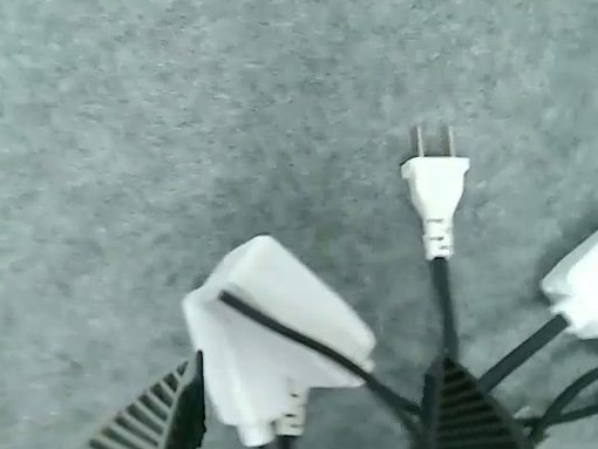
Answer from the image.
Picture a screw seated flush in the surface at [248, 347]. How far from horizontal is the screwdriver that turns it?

75 degrees

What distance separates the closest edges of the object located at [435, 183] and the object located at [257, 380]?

5 cm

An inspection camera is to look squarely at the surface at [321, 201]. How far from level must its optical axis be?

90 degrees

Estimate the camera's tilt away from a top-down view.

17 degrees

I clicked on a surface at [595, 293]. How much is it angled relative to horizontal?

7 degrees

